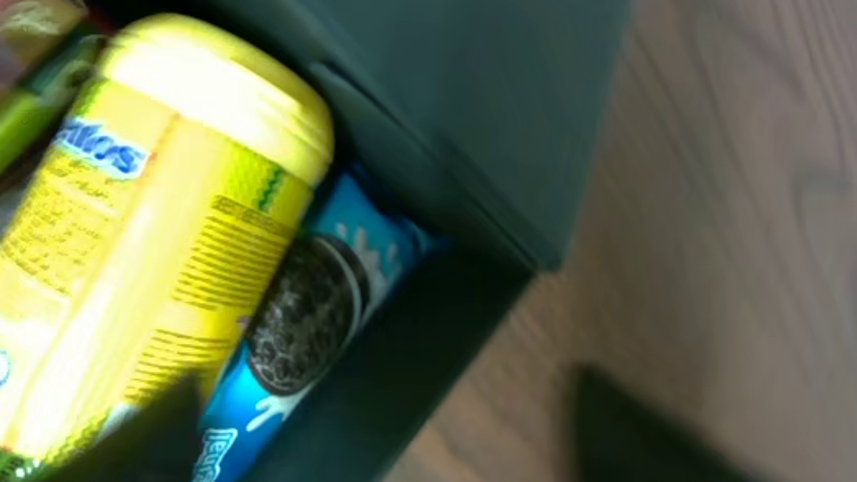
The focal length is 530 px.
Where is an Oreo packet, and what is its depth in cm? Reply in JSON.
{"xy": [305, 310], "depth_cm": 15.1}
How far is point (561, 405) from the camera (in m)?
0.253
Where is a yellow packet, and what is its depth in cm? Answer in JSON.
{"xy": [141, 245], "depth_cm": 10.3}
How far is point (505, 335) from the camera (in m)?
0.236
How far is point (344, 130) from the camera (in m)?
0.137
